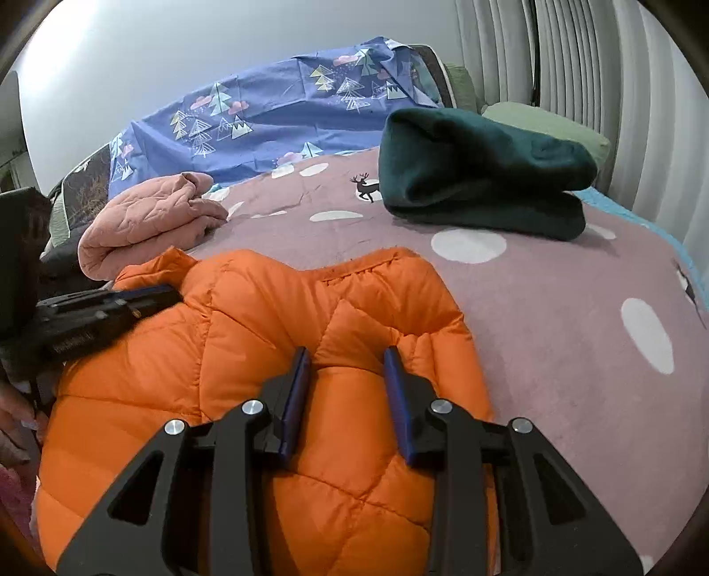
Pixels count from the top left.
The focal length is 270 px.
How much extra distance from the camera does the folded dark green garment @ column 479, row 177 have compared with the spot at pixel column 145, row 426? Answer in millimetres.
The gap is 140 mm.
Quick one: depth of the orange puffer jacket @ column 266, row 355? Answer in millimetres.
Around 101 mm.
Guess how far the spot at pixel column 288, row 305 is from the lens. Answer in millimetres.
The depth is 113 mm.
Check if the bed @ column 554, row 310 is closer to camera than the green pillow @ column 545, row 124. Reply YES or NO.
YES.
Under 30 mm from the camera, the spot at pixel column 292, row 431? Reply YES or NO.
NO.
Which object has the greater depth, the spot at pixel column 204, row 86 or the spot at pixel column 287, row 355?
The spot at pixel column 204, row 86 sits farther back.
